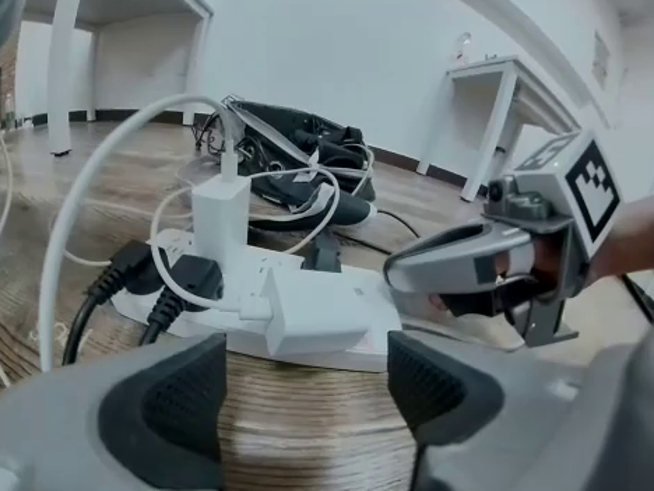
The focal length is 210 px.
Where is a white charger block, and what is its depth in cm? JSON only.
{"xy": [319, 315], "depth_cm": 10.6}
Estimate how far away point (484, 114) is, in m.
1.176
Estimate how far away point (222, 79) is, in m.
1.104
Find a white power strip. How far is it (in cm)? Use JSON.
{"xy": [245, 335], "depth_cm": 12.0}
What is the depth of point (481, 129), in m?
1.241
